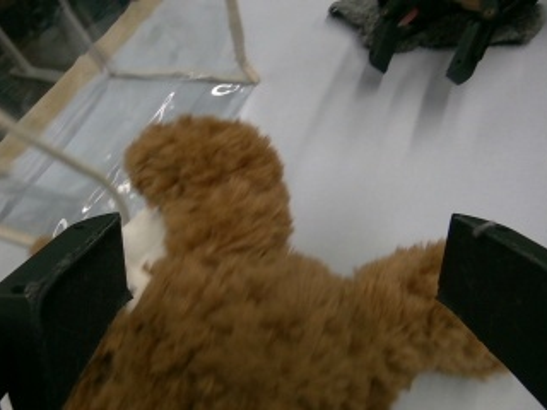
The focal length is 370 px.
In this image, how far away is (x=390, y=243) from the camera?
27.6cm

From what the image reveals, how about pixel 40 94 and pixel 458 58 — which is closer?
pixel 458 58

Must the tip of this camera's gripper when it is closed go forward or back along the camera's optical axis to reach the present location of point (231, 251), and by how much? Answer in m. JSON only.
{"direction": "forward", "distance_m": 0.054}

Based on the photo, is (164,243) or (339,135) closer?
(164,243)

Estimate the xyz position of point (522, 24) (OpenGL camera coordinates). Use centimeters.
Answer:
(23.9, 17.4, -37.1)

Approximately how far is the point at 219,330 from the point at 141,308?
0.123 ft

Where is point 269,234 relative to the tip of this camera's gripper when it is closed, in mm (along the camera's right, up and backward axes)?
(-4, -7, -61)

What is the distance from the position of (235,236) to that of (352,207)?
0.151 m

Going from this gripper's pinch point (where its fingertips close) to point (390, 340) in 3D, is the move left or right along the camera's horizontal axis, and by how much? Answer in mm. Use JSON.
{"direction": "right", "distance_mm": 53}

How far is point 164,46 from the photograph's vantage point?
18.86 inches

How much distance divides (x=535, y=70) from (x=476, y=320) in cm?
35.4

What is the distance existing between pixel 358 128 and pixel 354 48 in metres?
0.124

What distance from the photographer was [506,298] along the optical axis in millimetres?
79

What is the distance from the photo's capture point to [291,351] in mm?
144

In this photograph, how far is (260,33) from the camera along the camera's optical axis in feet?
1.509

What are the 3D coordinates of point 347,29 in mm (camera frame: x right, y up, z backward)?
(85, 203, -434)

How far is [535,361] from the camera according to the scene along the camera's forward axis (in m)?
0.072

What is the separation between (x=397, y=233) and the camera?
0.280 meters

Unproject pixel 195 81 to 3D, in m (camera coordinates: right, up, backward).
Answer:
(-0.091, 0.144, -0.426)

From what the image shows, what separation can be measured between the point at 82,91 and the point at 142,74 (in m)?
0.083

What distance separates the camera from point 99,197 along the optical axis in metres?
0.350

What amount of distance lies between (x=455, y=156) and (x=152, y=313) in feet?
0.877

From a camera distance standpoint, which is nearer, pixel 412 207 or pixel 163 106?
pixel 412 207

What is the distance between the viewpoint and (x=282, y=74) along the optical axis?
0.407 meters

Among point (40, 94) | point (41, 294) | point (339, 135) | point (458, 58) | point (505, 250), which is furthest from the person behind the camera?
point (40, 94)

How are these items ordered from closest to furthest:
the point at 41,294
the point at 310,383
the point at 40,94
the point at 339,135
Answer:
the point at 41,294 → the point at 310,383 → the point at 339,135 → the point at 40,94

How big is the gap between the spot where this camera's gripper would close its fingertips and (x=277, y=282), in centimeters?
4.9
